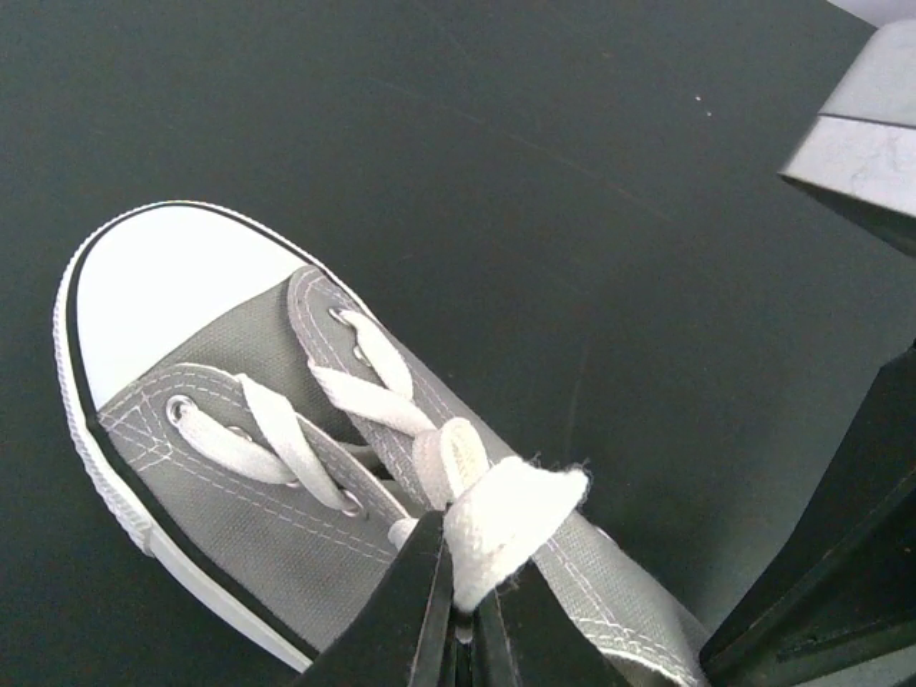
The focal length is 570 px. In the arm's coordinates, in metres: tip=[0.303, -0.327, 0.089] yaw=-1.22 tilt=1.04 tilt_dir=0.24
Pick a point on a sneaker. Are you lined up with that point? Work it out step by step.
Sneaker: at (255, 428)
Spot straight below the gripper: (411, 616)
Offset right in the image: about -0.045 m
Offset up in the image: about 0.034 m
Image right, in the arm's axes = (cos(yaw), sin(yaw)) = (cos(-1.22), sin(-1.22)) = (0.344, -0.939)
Image up, in the arm's axes = (-sin(yaw), cos(yaw)) = (0.939, 0.344)
Move = offset right * image right + offset up * image up = -0.045 * (0.344, -0.939) + 0.034 * (0.939, 0.344) = (0.016, 0.054) m
Target = tip + move = (0.303, -0.327) + (0.016, 0.054) = (0.319, -0.273) m
Length of the move = sqrt(0.016^2 + 0.054^2) = 0.056 m
Lined up (within 0.02 m)? 0.056 >= 0.02, so no
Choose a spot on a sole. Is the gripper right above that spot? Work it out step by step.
Sole: at (150, 537)
Spot straight below the gripper: (411, 616)
Offset right in the image: about -0.071 m
Offset up in the image: about 0.013 m
Image right, in the arm's axes = (cos(yaw), sin(yaw)) = (cos(-1.22), sin(-1.22)) = (0.344, -0.939)
Image up, in the arm's axes = (-sin(yaw), cos(yaw)) = (0.939, 0.344)
Move = offset right * image right + offset up * image up = -0.071 * (0.344, -0.939) + 0.013 * (0.939, 0.344) = (-0.012, 0.071) m
Target = tip + move = (0.303, -0.327) + (-0.012, 0.071) = (0.291, -0.256) m
Length of the move = sqrt((-0.012)^2 + 0.071^2) = 0.072 m
Lined up (within 0.02 m)? 0.072 >= 0.02, so no
